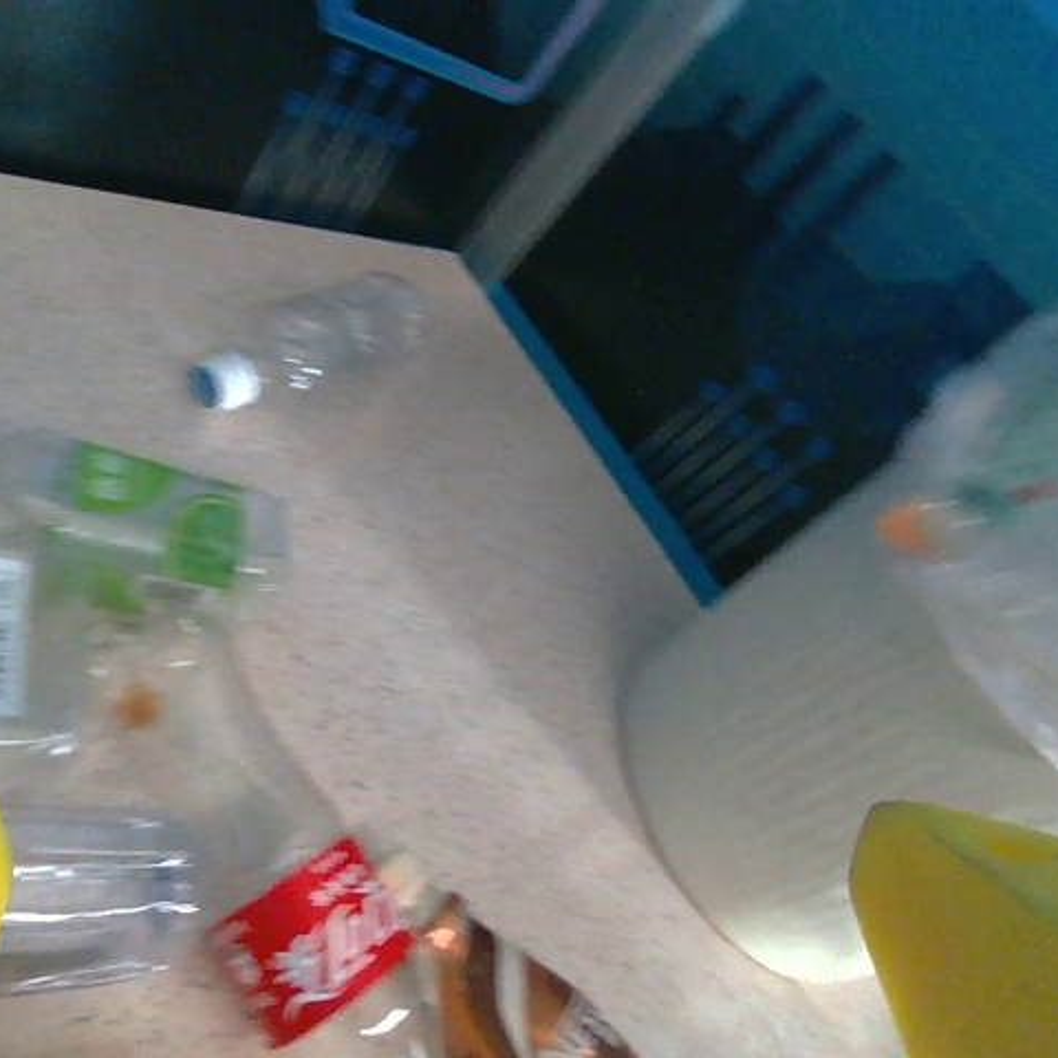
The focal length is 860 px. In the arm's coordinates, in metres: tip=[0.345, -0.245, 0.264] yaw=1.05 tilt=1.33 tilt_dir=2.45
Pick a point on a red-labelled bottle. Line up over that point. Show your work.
Red-labelled bottle: pixel (309, 937)
Where the gripper would land: below the picture
Offset right in the picture ~ 0.083 m
Offset up in the picture ~ 0.067 m
Picture right, in the arm's axes = (cos(yaw), sin(yaw)) = (cos(1.05), sin(1.05)) = (0.498, 0.867)
Picture up, in the arm's axes = (-sin(yaw), cos(yaw)) = (-0.867, 0.498)
Move = offset right * picture right + offset up * picture up = 0.083 * (0.498, 0.867) + 0.067 * (-0.867, 0.498) = (-0.017, 0.105) m
Target = tip + move = (0.345, -0.245) + (-0.017, 0.105) = (0.328, -0.140) m
Length of the move = sqrt((-0.017)**2 + 0.105**2) = 0.106 m
Already lined up (within 0.02 m)? 0.106 >= 0.02, so no
